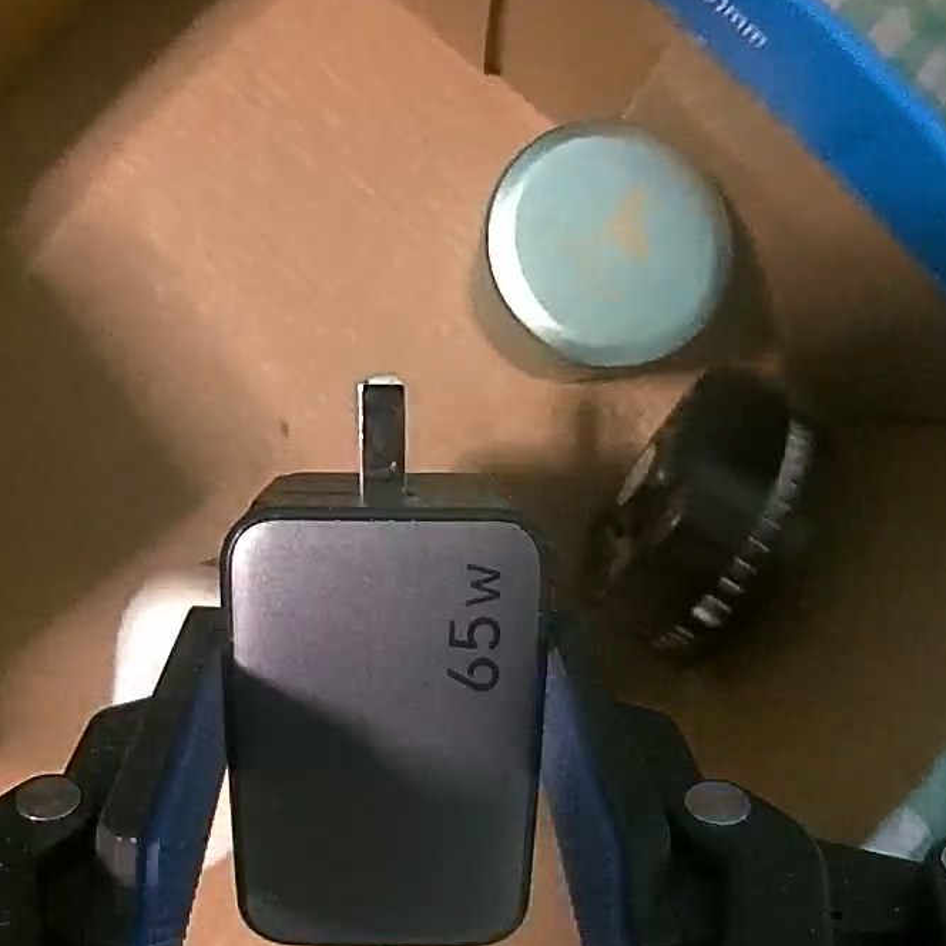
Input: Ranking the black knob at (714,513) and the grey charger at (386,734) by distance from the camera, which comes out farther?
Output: That would be the black knob.
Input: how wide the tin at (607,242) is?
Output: Approximately 4.3 centimetres.
